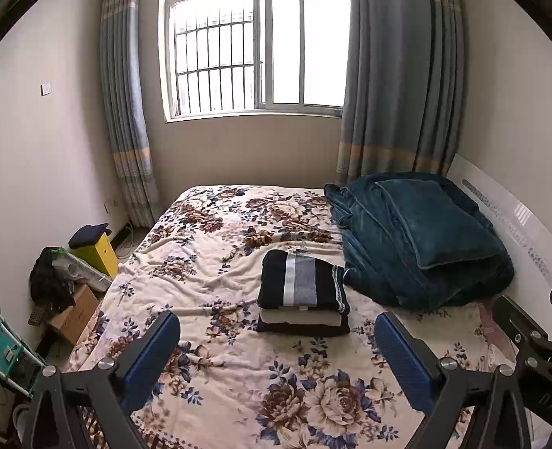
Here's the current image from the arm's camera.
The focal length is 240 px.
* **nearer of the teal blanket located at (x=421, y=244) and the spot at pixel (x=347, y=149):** the teal blanket located at (x=421, y=244)
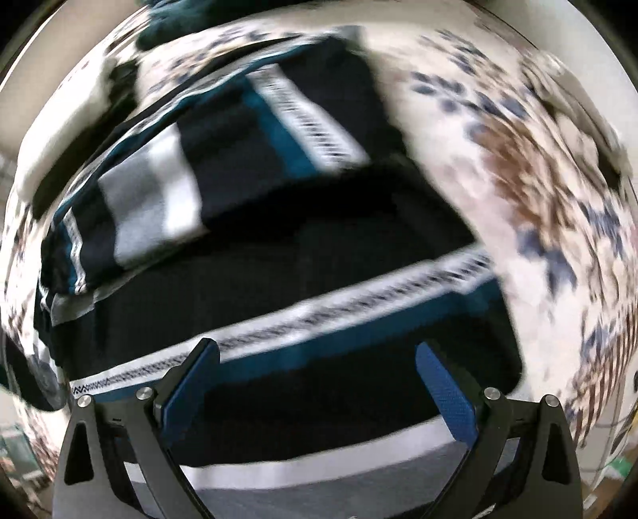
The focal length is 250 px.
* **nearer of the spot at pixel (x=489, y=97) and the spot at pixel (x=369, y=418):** the spot at pixel (x=369, y=418)
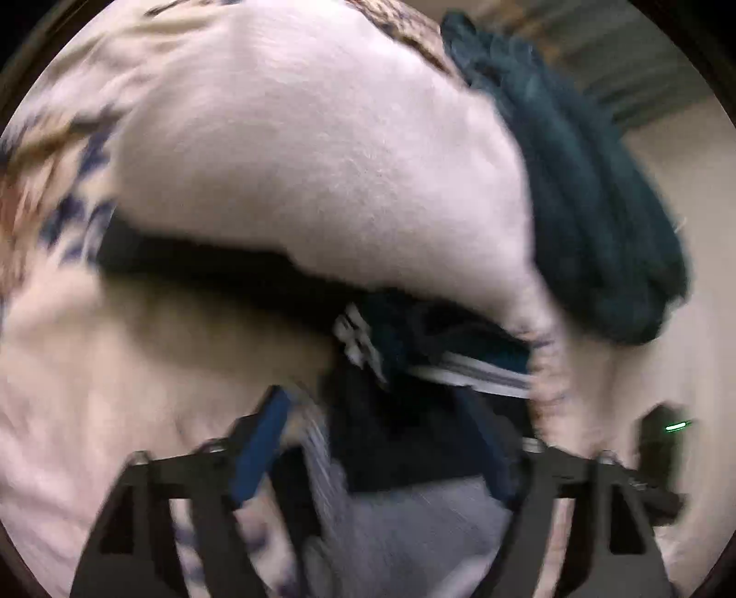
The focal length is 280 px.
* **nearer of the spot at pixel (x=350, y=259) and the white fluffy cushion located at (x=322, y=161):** the white fluffy cushion located at (x=322, y=161)
